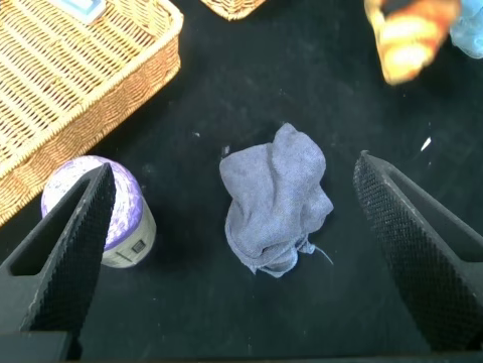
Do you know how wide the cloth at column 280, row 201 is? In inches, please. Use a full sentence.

Width-wise, the cloth at column 280, row 201 comes in at 3.5 in.

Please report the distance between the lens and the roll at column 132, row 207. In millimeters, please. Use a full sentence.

The roll at column 132, row 207 appears at a camera distance of 202 mm.

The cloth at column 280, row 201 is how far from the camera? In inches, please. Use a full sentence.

The camera is separated from the cloth at column 280, row 201 by 10.4 in.

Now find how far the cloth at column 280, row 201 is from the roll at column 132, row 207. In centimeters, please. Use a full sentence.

Taking depth into account, the roll at column 132, row 207 and the cloth at column 280, row 201 are 12.3 cm apart.

